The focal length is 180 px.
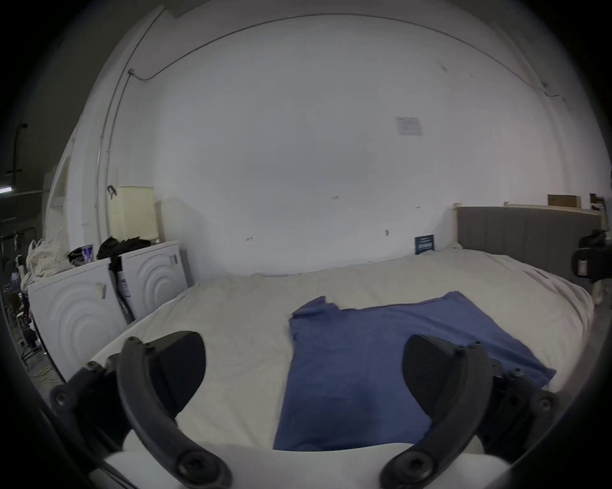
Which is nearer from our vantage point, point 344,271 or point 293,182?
point 344,271

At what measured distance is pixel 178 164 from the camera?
1227 mm

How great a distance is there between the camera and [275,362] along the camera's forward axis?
40.2 cm

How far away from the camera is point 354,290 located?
2.503 ft

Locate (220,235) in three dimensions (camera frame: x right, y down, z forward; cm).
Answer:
(-66.3, -7.8, 129.7)

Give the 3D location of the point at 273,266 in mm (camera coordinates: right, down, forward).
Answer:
(-237, 156, 1296)

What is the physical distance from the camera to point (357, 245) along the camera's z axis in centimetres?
122.7

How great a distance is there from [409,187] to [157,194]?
84.71 inches

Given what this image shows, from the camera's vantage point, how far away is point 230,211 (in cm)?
126.1

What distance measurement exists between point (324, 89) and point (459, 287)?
1524 mm

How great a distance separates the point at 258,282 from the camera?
3.439 ft

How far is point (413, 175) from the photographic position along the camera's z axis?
1.113 meters

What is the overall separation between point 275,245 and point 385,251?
0.786m

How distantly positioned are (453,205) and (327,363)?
1423 mm

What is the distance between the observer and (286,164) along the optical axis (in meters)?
1.175

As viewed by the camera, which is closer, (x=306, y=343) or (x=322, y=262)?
(x=306, y=343)

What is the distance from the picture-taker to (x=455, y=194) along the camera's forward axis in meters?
1.096

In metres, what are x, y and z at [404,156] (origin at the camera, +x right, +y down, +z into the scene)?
(0.713, -0.652, 1.095)

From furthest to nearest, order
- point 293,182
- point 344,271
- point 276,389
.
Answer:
point 293,182 > point 344,271 > point 276,389

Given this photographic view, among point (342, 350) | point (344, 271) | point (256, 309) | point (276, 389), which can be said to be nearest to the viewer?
point (276, 389)

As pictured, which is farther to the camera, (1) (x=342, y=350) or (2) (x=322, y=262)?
(2) (x=322, y=262)

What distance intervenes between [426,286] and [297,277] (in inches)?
27.96

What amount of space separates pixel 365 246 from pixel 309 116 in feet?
3.375
